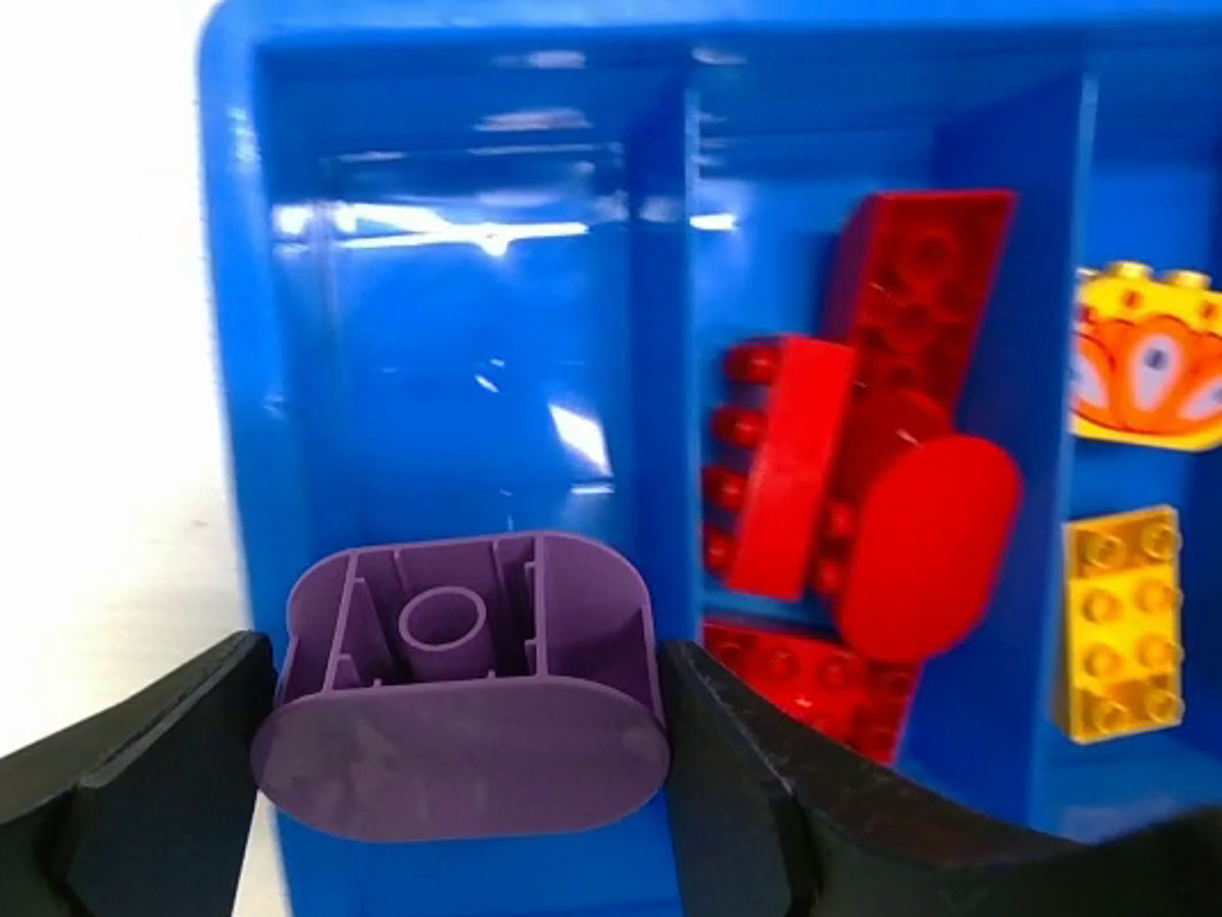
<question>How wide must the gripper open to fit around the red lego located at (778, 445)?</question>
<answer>1.1 inches.</answer>
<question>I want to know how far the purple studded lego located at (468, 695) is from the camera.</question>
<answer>4.8 inches.</answer>
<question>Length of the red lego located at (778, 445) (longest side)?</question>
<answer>2.4 inches.</answer>
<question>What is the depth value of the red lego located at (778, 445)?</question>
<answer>8.5 inches.</answer>
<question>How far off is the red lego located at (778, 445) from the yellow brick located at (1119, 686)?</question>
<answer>5.1 inches.</answer>
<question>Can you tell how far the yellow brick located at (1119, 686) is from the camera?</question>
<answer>9.9 inches.</answer>
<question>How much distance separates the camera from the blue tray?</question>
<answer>9.1 inches.</answer>
